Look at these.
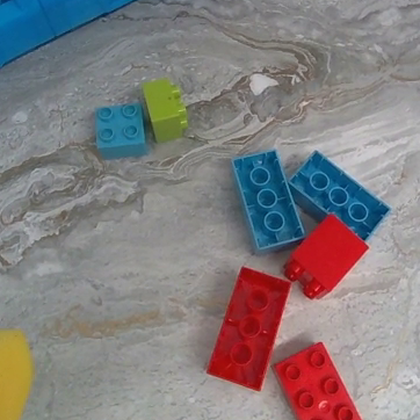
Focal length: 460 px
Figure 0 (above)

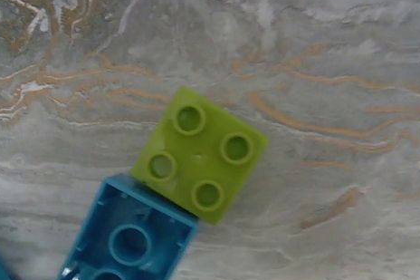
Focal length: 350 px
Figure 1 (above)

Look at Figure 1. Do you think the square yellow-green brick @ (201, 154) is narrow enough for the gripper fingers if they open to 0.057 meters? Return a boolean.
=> true
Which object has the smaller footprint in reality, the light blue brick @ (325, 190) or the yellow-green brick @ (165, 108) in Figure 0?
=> yellow-green brick
